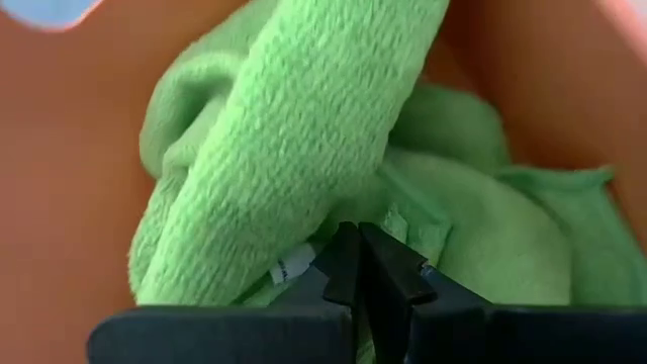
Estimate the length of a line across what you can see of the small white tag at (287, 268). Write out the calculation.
True span ≈ 1.4 cm
Opposite edges: (272, 279), (314, 250)
Apparent span = √((314 - 272)² + (279 - 250)²) = 51 px
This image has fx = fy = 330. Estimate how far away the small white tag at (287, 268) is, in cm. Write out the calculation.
Distance from the camera = focal length × true span / apparent span = 330 × 1.4 / 51 = 9.1 cm
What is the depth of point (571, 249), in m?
0.112
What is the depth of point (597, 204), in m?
0.110
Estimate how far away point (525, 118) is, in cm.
12.8
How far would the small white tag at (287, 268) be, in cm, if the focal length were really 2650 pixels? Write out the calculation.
Distance from the camera = focal length × true span / apparent span = 2650 × 1.4 / 51 = 72.7 cm
